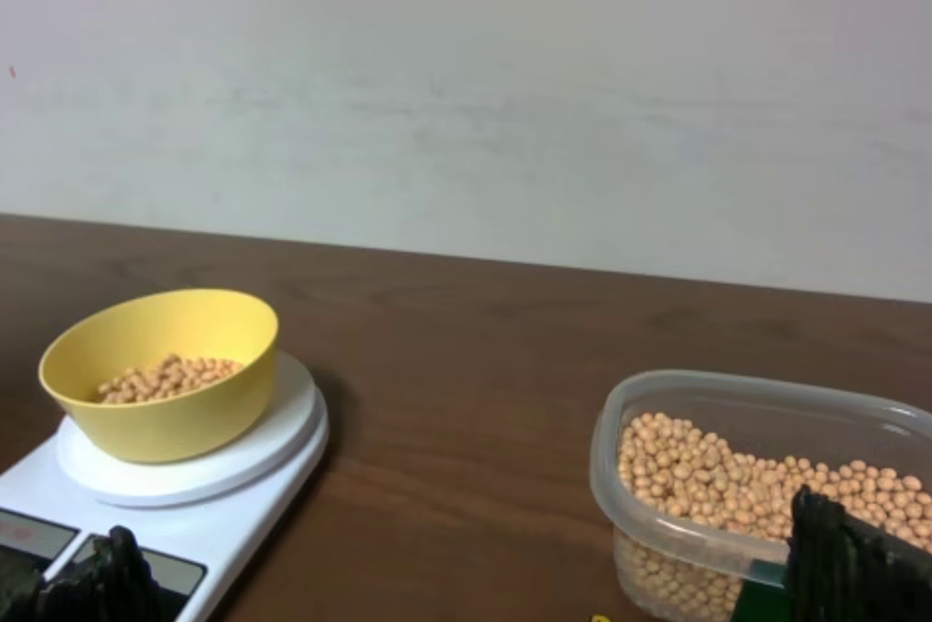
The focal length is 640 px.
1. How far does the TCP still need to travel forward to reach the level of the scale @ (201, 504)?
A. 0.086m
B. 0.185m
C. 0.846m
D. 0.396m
B
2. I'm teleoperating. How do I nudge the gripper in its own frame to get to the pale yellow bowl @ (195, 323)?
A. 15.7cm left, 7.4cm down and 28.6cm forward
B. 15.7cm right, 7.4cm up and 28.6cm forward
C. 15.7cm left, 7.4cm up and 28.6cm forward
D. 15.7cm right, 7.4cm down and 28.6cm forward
A
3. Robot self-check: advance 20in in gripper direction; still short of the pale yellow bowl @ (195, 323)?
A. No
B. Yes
A
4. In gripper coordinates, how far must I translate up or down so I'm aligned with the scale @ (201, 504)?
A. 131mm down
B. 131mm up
A
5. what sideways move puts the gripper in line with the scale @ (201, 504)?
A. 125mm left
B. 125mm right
A
